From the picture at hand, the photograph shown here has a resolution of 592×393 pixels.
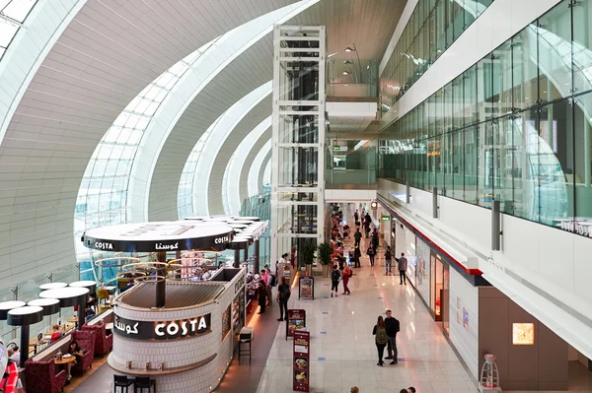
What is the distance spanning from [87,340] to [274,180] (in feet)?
43.8

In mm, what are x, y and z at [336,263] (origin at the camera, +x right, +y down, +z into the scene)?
(1820, 2982, 22703)

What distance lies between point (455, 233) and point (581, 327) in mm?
6948

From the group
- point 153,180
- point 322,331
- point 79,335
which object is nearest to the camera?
point 79,335

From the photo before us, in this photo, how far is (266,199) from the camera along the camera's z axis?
2410 inches

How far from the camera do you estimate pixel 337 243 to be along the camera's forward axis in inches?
1216

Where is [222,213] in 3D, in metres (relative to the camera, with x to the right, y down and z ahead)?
(-7.52, 1.72, 52.25)

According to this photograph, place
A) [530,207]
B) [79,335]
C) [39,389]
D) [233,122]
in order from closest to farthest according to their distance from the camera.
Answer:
[530,207] < [39,389] < [79,335] < [233,122]

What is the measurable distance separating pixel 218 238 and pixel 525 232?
6788 mm

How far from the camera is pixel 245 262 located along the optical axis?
72.2ft

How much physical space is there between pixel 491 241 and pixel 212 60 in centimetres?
2138

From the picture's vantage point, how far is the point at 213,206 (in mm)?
48312

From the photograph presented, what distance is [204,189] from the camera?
44.3 meters

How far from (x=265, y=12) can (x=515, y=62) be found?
16404 mm

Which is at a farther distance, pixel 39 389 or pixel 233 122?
pixel 233 122

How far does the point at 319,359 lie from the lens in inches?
508

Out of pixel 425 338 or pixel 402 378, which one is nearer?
pixel 402 378

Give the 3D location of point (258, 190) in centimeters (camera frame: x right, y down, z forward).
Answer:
(-590, -92, 7931)

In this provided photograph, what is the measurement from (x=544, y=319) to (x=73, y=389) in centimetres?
978

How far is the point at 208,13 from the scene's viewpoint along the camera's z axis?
20.0 m

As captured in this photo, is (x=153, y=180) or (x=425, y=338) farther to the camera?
(x=153, y=180)

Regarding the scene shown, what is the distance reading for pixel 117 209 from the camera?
30906mm

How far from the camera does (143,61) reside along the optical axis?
20.2m
